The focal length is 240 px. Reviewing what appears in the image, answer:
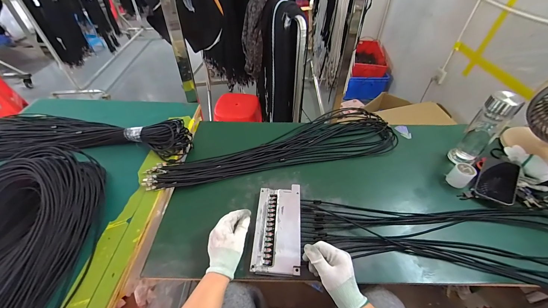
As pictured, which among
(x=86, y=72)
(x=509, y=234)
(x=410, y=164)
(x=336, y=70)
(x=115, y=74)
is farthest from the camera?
(x=115, y=74)

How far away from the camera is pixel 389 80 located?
1.959 metres

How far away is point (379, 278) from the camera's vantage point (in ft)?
1.551

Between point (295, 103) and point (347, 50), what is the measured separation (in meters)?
0.334

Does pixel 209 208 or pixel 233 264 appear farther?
pixel 209 208

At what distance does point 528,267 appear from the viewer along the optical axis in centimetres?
49.1

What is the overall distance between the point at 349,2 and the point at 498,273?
3.295 ft

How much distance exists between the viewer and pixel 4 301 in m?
0.382

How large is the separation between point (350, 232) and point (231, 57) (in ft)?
5.247

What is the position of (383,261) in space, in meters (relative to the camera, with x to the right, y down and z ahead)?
(0.228, 0.224, 0.493)

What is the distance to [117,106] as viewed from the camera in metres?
0.866

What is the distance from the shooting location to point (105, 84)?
2199 millimetres

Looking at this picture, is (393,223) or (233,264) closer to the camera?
(233,264)

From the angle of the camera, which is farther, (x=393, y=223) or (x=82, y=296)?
(x=393, y=223)

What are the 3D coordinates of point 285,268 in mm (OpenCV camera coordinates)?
(22, 226, 465)

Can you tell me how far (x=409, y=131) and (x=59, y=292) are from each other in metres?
0.945

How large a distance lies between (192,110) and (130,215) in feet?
1.367

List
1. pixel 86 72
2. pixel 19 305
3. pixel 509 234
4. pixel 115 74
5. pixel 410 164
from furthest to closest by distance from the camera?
pixel 115 74, pixel 86 72, pixel 410 164, pixel 509 234, pixel 19 305

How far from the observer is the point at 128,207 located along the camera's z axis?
0.560 metres

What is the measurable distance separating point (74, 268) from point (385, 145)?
0.815m

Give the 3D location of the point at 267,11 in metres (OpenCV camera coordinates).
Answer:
(-0.027, -0.621, 1.026)

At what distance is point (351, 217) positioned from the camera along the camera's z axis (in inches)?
21.91

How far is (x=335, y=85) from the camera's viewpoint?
48.37 inches
